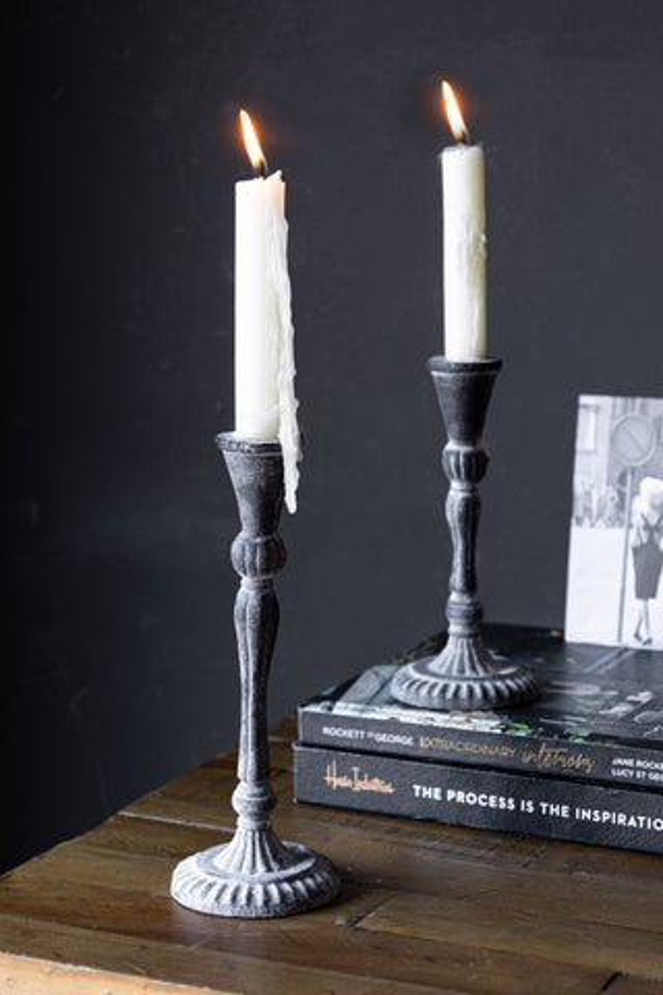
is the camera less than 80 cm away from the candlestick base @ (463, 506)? No
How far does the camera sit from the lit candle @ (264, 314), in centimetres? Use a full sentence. Looking through the camera, the lit candle @ (264, 314) is about 98.8 cm away.
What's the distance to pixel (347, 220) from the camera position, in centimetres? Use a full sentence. The camera is separated from pixel (347, 220) by 154.7 cm.
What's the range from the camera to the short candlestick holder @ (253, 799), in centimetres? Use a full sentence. In camera coordinates, the short candlestick holder @ (253, 799) has a depth of 102.0 cm.
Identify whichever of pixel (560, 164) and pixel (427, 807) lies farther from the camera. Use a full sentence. For pixel (560, 164) versus pixel (427, 807), the deeper object is pixel (560, 164).
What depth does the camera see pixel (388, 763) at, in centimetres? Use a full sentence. The scene depth at pixel (388, 763) is 113.1 cm.
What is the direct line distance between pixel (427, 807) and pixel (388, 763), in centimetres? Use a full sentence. The real-world distance between pixel (427, 807) and pixel (388, 763) is approximately 2.9 cm.
